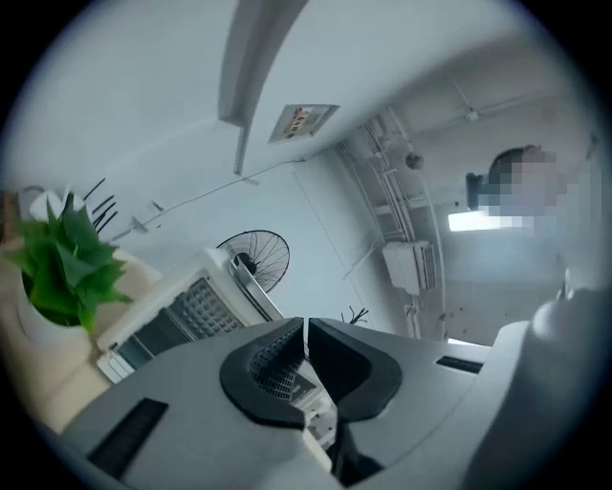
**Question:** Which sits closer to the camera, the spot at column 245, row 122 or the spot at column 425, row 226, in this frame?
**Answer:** the spot at column 245, row 122

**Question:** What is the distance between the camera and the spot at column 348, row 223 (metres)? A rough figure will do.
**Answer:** 2.1 m

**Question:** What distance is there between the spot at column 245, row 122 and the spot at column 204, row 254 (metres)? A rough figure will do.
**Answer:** 1.0 m

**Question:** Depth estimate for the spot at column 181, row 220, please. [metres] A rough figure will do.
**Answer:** 1.1 m

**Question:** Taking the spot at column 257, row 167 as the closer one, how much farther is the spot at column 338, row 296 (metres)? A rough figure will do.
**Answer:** 0.6 m

